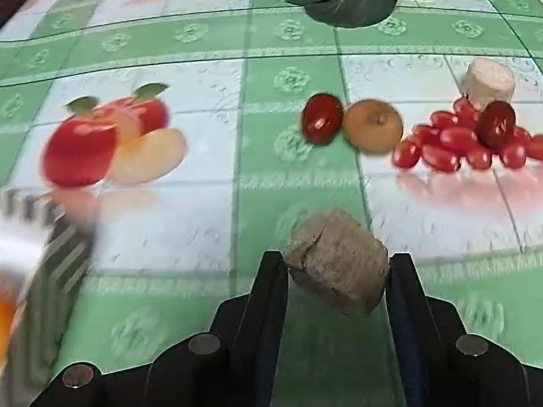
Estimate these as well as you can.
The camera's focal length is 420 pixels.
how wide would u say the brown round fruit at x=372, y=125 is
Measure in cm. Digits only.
3
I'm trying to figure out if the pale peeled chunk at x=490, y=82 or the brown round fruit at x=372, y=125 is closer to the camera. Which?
brown round fruit
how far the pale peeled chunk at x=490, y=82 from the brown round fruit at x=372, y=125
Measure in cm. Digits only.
8
